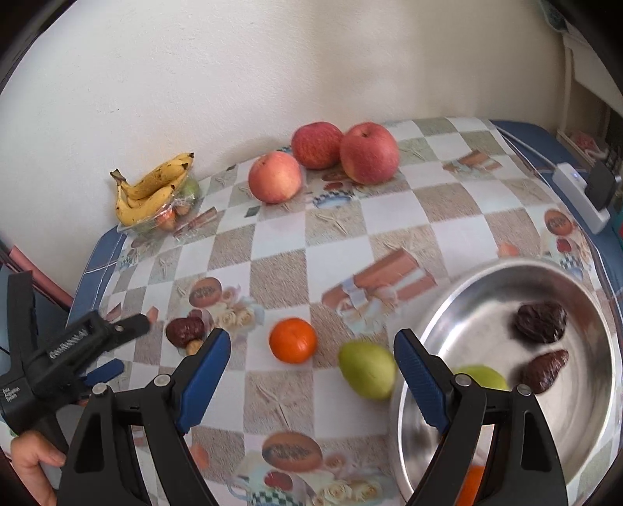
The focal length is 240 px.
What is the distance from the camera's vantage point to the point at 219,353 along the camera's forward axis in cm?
9.8

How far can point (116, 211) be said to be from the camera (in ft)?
1.167

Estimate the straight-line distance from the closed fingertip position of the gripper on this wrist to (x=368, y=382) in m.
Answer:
0.056

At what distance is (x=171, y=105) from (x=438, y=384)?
50.1 centimetres

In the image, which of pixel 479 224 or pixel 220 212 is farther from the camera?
pixel 220 212

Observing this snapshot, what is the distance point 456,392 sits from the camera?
6.4cm

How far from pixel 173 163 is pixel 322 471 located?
0.436 meters

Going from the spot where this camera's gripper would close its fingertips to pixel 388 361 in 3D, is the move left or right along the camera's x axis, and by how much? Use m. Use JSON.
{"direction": "right", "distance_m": 0.050}

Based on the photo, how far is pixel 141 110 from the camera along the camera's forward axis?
29.1cm

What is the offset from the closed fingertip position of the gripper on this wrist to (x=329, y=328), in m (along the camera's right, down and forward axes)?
(0.016, 0.016, 0.074)

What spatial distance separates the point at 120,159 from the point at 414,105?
1.966ft

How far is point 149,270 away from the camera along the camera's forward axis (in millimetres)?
329

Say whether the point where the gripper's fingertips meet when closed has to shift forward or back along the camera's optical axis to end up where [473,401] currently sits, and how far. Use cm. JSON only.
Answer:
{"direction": "back", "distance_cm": 7.3}

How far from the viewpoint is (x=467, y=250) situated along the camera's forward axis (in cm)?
19.2

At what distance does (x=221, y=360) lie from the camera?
9.8 centimetres

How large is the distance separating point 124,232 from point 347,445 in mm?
492

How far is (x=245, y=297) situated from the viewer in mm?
246

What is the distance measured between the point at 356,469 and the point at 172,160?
1.502 feet

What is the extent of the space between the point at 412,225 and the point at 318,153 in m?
0.165

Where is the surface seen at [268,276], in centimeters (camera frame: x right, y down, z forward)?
(-4.5, 1.0, 24.9)

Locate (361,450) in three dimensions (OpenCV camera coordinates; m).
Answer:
(0.039, 0.141, 0.141)

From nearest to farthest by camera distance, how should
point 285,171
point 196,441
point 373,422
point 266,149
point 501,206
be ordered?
1. point 373,422
2. point 196,441
3. point 501,206
4. point 285,171
5. point 266,149

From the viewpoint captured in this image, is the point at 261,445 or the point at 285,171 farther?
the point at 285,171

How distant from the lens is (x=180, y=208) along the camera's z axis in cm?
36.6

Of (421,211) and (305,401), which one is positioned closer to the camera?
(305,401)

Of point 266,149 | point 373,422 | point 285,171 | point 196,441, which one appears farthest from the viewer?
point 266,149

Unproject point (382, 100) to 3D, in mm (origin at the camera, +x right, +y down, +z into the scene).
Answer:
(121, -284, 320)
